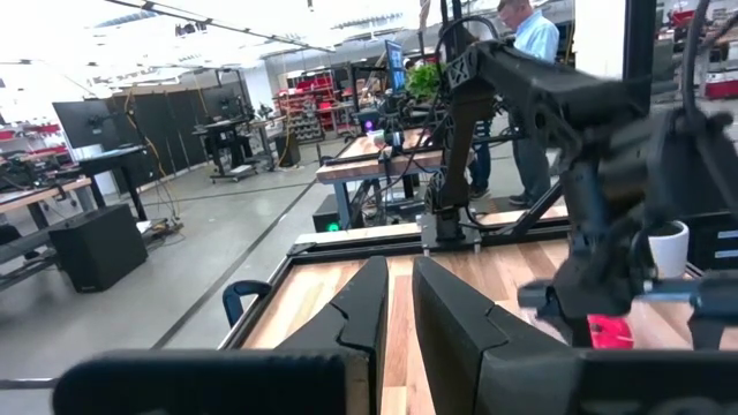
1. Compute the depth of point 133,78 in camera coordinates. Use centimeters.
481.6 centimeters.
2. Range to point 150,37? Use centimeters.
469.6 centimeters.
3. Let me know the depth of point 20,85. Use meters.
4.288 meters.
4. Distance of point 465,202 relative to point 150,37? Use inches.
212.9 inches.
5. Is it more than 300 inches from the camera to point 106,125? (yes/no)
No.
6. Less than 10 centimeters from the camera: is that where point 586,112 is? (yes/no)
No.
